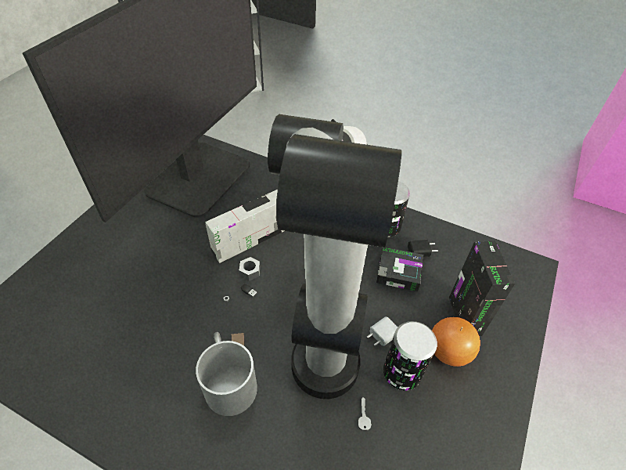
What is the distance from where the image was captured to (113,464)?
2.240ft

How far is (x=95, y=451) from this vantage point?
694mm

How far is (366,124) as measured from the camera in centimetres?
242.5

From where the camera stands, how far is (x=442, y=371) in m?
0.793

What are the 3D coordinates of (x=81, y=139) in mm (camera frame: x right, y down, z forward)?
(-374, -154, 737)

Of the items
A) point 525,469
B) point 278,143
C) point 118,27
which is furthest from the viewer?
point 525,469

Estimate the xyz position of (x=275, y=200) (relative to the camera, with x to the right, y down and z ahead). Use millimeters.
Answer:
(-77, -70, 923)

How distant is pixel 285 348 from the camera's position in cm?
81.3

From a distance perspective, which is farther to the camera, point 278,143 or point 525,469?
point 525,469

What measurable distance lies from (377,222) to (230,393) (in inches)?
16.52

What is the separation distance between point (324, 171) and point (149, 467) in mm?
564

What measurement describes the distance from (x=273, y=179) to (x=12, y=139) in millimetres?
1858

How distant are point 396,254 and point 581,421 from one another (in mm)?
1008

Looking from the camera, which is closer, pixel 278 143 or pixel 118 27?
pixel 278 143

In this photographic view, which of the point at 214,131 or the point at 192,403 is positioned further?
the point at 214,131

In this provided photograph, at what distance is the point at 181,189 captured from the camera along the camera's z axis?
3.467 feet

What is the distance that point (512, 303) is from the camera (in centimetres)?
88.8

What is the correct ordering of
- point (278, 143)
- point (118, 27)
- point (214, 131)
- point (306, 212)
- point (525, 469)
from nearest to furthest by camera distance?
1. point (306, 212)
2. point (278, 143)
3. point (118, 27)
4. point (525, 469)
5. point (214, 131)

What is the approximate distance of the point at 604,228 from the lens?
1980 millimetres

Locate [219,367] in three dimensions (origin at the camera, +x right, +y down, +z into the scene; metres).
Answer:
(-0.159, 0.225, 0.775)

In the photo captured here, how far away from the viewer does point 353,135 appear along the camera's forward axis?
0.785m

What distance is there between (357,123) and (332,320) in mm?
1985

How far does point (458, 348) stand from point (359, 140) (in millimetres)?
390
